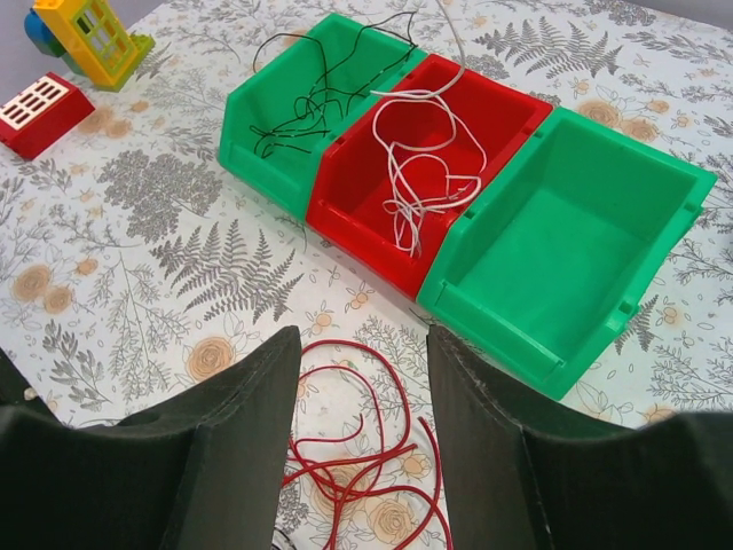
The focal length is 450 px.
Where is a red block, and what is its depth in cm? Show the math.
Location: (52, 105)
Opposite edges: (22, 92), (58, 138)
Span in pixels = √((58 − 22)² + (138 − 92)²) = 58 px
True span ≈ 6.7 cm
Distance from the camera = focal length × true span ÷ span in pixels = 450 × 6.7 ÷ 58 = 52.0 cm
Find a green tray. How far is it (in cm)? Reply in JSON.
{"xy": [541, 274], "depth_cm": 36.4}
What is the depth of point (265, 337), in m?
0.372
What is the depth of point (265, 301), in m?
0.388
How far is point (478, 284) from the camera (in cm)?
36.6
